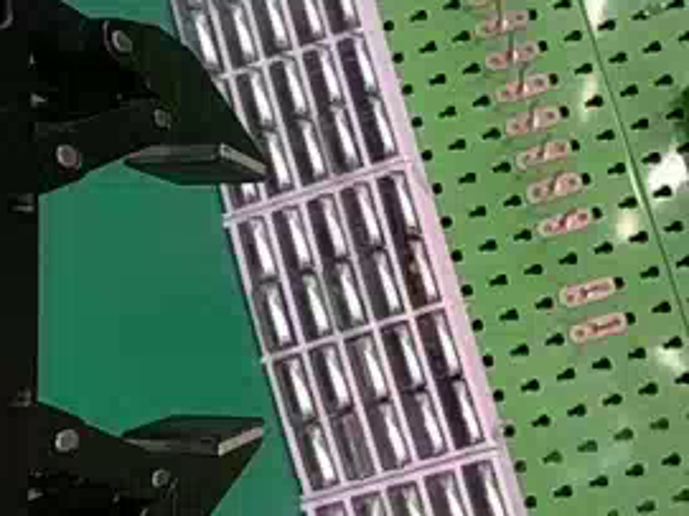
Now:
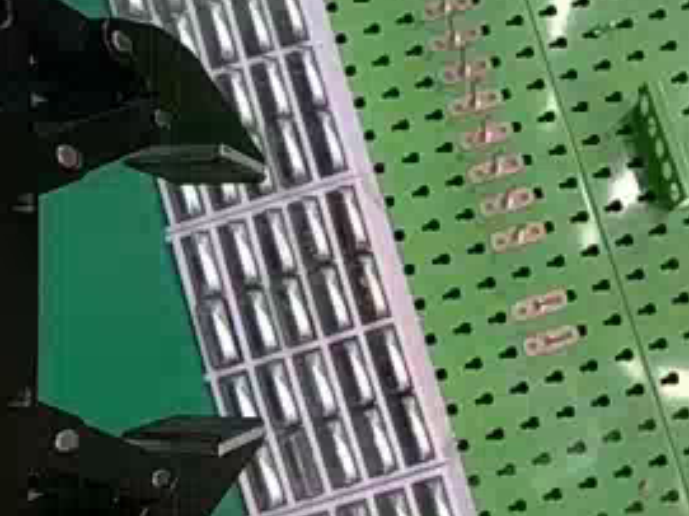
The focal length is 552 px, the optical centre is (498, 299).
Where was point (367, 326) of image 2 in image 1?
[417, 311]
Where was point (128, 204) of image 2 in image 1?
[189, 191]
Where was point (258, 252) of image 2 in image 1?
[311, 238]
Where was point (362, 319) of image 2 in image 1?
[412, 303]
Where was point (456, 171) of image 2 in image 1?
[503, 157]
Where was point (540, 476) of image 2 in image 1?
[587, 463]
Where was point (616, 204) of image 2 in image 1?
[665, 189]
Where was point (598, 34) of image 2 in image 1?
[648, 15]
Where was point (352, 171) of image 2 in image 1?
[402, 156]
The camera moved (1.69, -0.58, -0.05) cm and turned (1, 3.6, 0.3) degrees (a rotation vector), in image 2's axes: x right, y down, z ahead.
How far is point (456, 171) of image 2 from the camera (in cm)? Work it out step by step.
In image 1: (503, 157)
Lens distortion: small
Without the rotation = (503, 157) rotated by (-1, -3.6, -0.3) degrees = (468, 167)
Shift in x = 468 - 456 = 12 px
Pixels from centre = 468 - 498 = -30 px
Depth = (focal length × move right - pixels from centre × move ahead) / shift = (552 × 1.69 - (-30) × (-0.05)) / 12 = (932.88 - 1.5) / 12 = 931.38 / 12 = 77.6 cm
